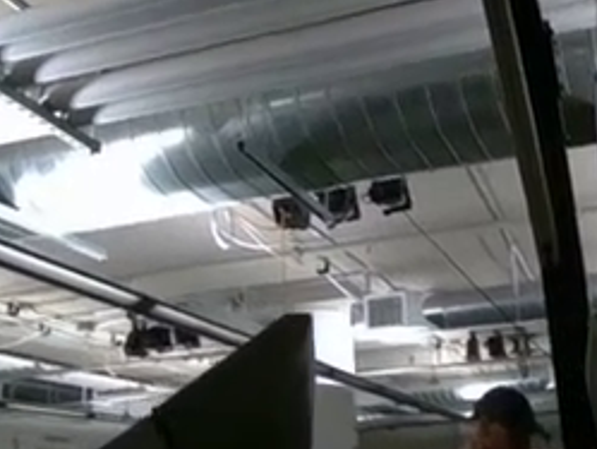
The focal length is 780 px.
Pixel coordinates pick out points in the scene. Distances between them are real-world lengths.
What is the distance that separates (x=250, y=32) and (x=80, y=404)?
5743 mm

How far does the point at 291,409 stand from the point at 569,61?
2.531 m

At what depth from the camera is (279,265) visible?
17.943 feet

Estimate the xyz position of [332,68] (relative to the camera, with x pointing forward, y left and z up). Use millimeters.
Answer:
(2398, -110, 481)

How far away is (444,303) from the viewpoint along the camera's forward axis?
5871mm

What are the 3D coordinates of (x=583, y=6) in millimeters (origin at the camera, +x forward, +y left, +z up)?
(2052, -785, 600)

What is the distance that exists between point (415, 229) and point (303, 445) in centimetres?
478.5

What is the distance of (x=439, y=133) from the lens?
2.790m

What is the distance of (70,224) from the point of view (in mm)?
3492

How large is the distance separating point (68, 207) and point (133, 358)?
387.9cm

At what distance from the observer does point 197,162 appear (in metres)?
3.067

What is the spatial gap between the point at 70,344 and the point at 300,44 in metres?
5.267

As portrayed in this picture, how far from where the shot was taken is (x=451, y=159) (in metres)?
2.927

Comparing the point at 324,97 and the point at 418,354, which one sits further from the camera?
the point at 418,354

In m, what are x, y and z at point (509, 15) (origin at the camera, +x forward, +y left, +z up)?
(0.633, -0.177, 0.175)

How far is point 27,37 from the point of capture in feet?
7.368

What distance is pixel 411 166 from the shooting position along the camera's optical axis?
2.983 meters

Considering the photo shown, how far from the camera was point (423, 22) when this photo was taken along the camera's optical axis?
215.8 centimetres

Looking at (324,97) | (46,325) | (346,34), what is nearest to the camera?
(346,34)

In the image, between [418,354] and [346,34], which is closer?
[346,34]

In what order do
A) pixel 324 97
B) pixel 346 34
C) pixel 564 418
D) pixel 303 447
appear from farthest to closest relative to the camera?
pixel 324 97
pixel 346 34
pixel 564 418
pixel 303 447

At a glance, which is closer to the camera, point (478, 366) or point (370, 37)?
point (370, 37)

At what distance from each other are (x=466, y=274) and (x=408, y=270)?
0.438 meters
